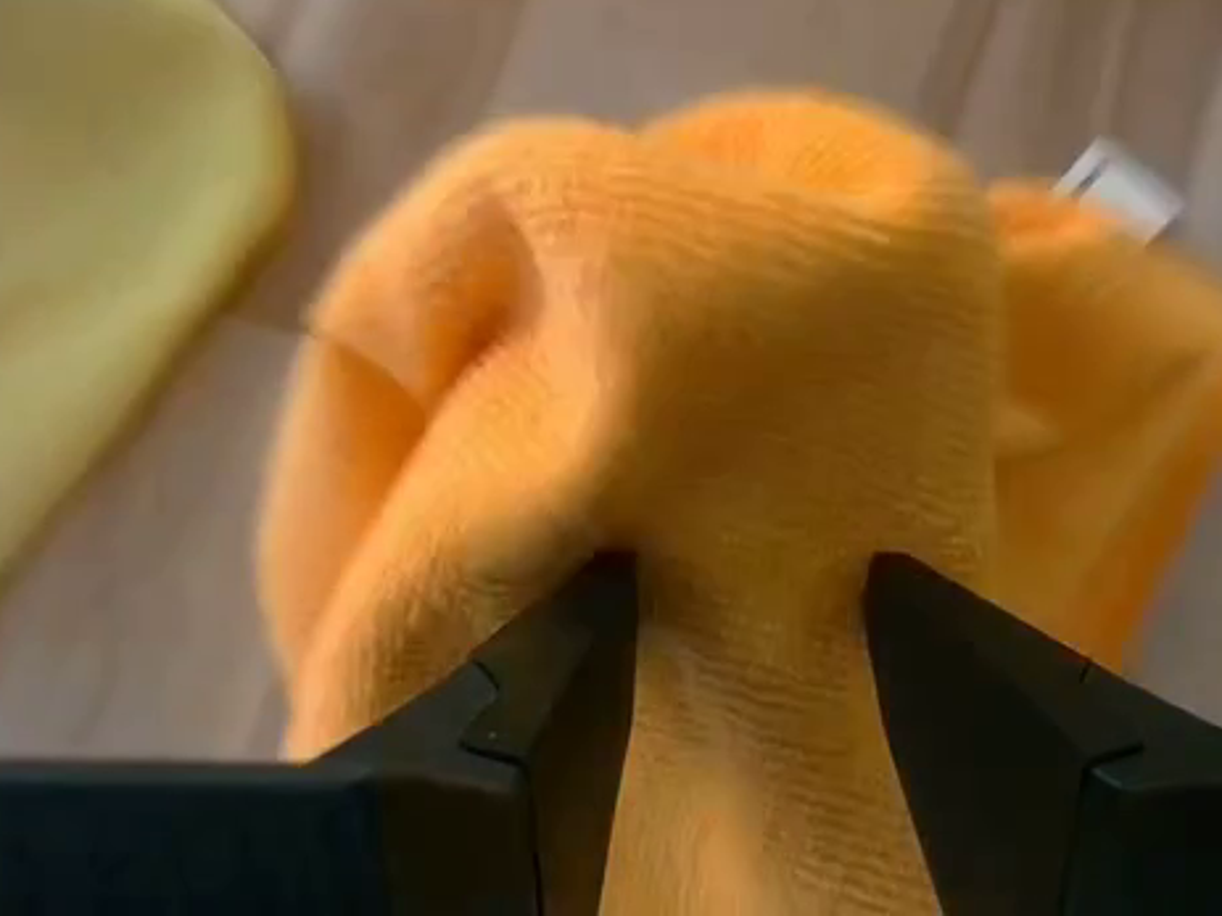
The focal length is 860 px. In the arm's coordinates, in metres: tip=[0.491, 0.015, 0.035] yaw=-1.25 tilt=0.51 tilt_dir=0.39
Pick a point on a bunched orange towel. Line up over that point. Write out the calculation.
Bunched orange towel: pixel (732, 418)
Going straight down, the gripper lands at: (763, 597)
Offset right in the image ≈ -0.003 m
Offset up in the image ≈ 0.020 m
Image right, in the arm's axes = (cos(yaw), sin(yaw)) = (cos(-1.25), sin(-1.25)) = (0.315, -0.949)
Image up, in the arm's axes = (-sin(yaw), cos(yaw)) = (0.949, 0.315)
Move = offset right × image right + offset up × image up = -0.003 × (0.315, -0.949) + 0.020 × (0.949, 0.315) = (0.018, 0.009) m
Target = tip + move = (0.491, 0.015) + (0.018, 0.009) = (0.509, 0.024) m
Distance to move = √(0.018² + 0.009²) = 0.02012 m
Lined up before moving (within 0.02 m)? 0.02012 ≥ 0.02, so no
